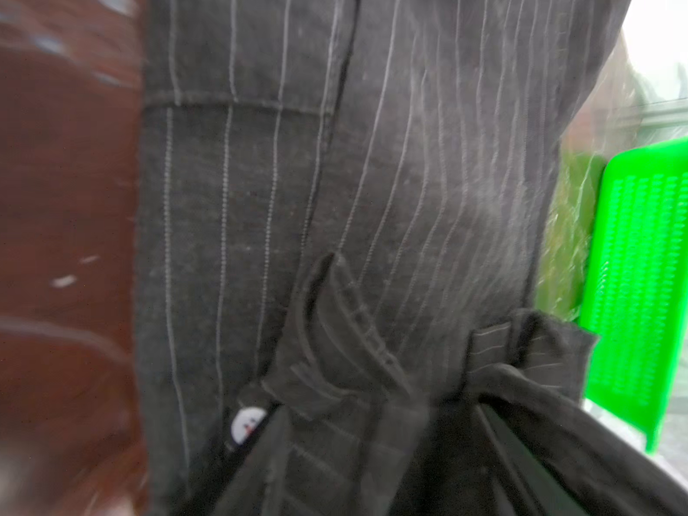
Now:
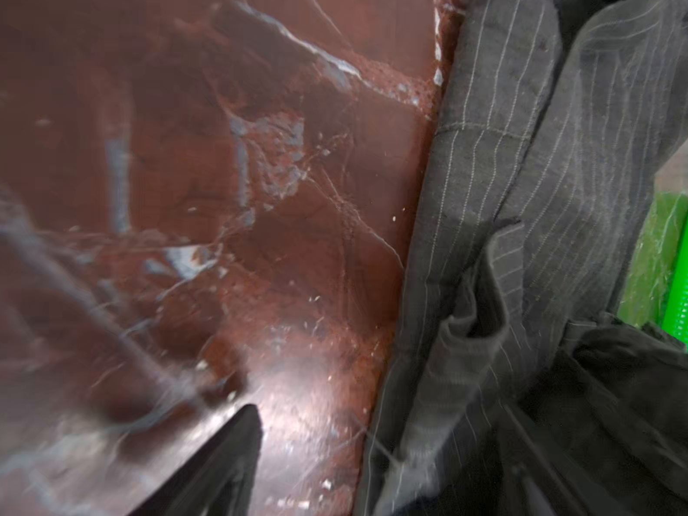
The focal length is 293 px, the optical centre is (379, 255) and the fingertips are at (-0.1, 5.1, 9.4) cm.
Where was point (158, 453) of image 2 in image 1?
out of view
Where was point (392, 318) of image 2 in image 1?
[125, 443]
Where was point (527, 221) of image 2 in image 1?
[360, 240]
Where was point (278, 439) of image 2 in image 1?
out of view
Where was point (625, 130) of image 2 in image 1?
[509, 87]
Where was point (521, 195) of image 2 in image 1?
[334, 205]
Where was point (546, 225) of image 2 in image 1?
[393, 239]
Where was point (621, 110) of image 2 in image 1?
[500, 59]
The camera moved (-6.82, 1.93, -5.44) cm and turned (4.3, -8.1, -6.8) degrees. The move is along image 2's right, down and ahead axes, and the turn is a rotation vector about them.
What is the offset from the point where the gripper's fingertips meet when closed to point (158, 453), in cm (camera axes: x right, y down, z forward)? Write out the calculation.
Match in image 1: out of view, so can't triangulate
Depth ≈ 9.3 cm
Right of the camera ≈ -7.1 cm
Down from the camera ≈ 5.9 cm
Offset = (right, down, depth) - fingertips = (-7.1, 5.9, 9.3) - (-0.1, 5.1, 9.4) = (-7.0, 0.8, -0.1) cm
Between the fingers? no
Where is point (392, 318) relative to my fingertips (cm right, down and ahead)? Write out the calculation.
Match in image 1: (125, 443)
Lens distortion: small
Corrected for the turn = (125, 443) rotated by (-4.3, 8.1, 6.8) degrees = (161, 425)
Shift in x = 161 - 392 = -231 px
Pixels from centre = 161 - 379 = -218 px
Depth = (focal length × move right - pixels from centre × move ahead) / shift = (293 × (-6.82) - (-218) × (-5.44)) / (-231) = (-1998.26 - 1185.92) / (-231) = -3184.18 / (-231) = 13.8 cm
Right of the camera ≈ 0.6 cm
Down from the camera ≈ 2.7 cm
Offset = (right, down, depth) - fingertips = (0.6, 2.7, 13.8) - (-0.1, 5.1, 9.4) = (0.7, -2.4, 4.4) cm
Between the fingers? no
